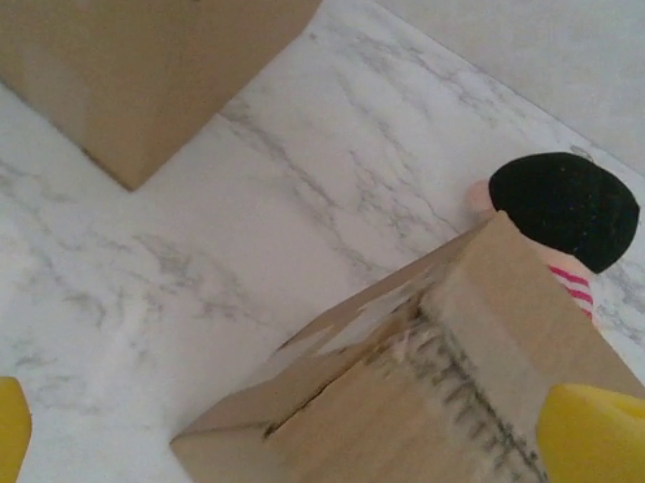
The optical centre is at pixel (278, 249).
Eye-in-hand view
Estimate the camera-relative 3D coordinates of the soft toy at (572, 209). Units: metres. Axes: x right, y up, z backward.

(0.204, 0.028, -0.350)

